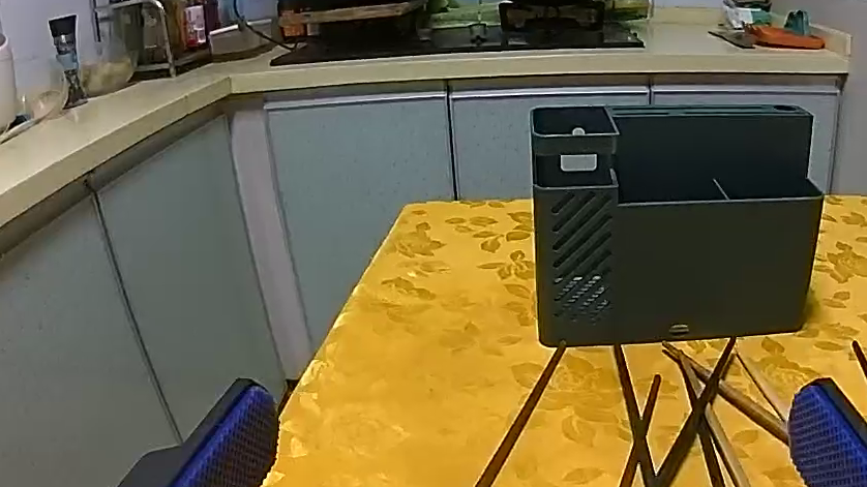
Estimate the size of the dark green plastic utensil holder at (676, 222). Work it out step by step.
True size ~ 17.3 cm
Edges: (675, 107), (682, 339)
Size in pixels = sqrt((682 - 675)**2 + (339 - 107)**2) = 232 px
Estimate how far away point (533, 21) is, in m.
1.362
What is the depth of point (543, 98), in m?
1.137
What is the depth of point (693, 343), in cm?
46.5
